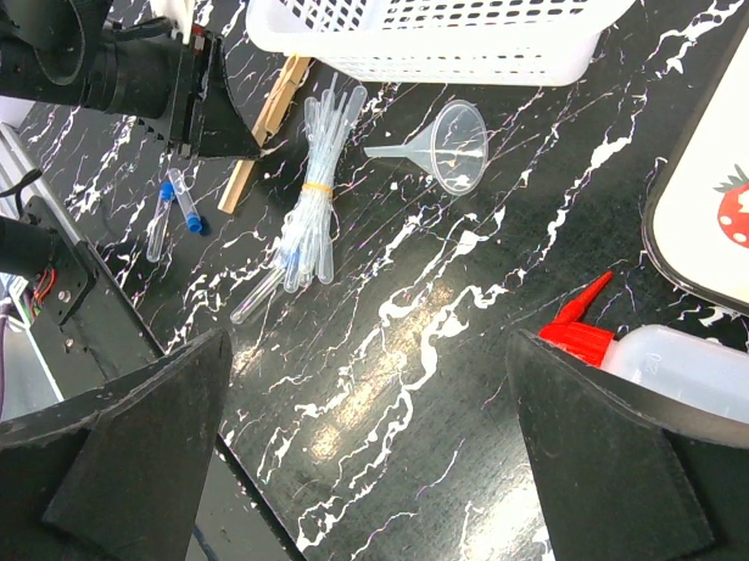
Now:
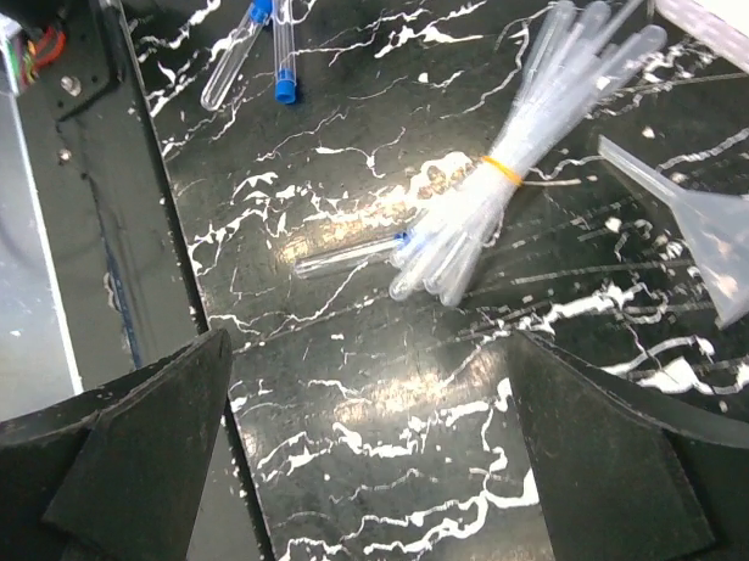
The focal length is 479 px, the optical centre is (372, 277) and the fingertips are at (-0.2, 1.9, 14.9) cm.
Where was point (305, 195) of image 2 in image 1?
[226, 275]
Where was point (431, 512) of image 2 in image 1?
[379, 425]
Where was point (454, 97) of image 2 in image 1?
[287, 175]
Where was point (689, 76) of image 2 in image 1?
[392, 99]
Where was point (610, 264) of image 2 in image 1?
[403, 206]
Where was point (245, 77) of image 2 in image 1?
[170, 232]
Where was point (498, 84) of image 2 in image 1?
[305, 155]
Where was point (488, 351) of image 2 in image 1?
[364, 295]
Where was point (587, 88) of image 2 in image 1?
[346, 130]
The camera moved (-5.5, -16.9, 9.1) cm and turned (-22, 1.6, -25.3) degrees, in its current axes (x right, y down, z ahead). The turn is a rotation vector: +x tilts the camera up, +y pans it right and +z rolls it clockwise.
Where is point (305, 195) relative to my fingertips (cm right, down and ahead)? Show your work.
Match in image 1: (226, 275)
Lens distortion: small
Without the rotation = (226, 275) rotated by (22, -1.6, 25.3) degrees = (255, 10)
Parallax in y = 10 - 195 = -185 px
Pixels from centre = 10 - 277 = -267 px
Depth = (focal length * move down - pixels from centre * move ahead) / parallax = (479 * (-16.9) - (-267) * 9.1) / (-185) = (-8095.1 - (-2429.7)) / (-185) = -5665.4 / (-185) = 30.6 cm
Right of the camera = (x - centre x) * depth / focal length = (305 - 372) * 30.6 / 479 = -4.3 cm
Down from the camera = (y - centre y) * depth / focal length = (195 - 277) * 30.6 / 479 = -5.2 cm
From the fingertips = (right, down, depth) - fingertips = (-4.3, -5.2, 30.6) - (-0.2, 1.9, 14.9) = (-4.1, -7.1, 15.7) cm
Between the fingers? no
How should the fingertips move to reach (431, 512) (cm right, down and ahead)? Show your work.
Match in image 1: (379, 425)
Lens distortion: small
Without the rotation = (379, 425) rotated by (22, -1.6, 25.3) degrees = (344, 229)
Parallax in y = 229 - 512 = -283 px
Pixels from centre = 229 - 277 = -48 px
Depth = (focal length * move down - pixels from centre * move ahead) / parallax = (479 * (-16.9) - (-48) * 9.1) / (-283) = (-8095.1 - (-436.8)) / (-283) = -7658.3 / (-283) = 27.1 cm
Right of the camera = (x - centre x) * depth / focal length = (431 - 372) * 27.1 / 479 = 3.3 cm
Down from the camera = (y - centre y) * depth / focal length = (512 - 277) * 27.1 / 479 = 13.3 cm
From the fingertips = (right, down, depth) - fingertips = (3.3, 13.3, 27.1) - (-0.2, 1.9, 14.9) = (3.5, 11.4, 12.2) cm
Between the fingers? no
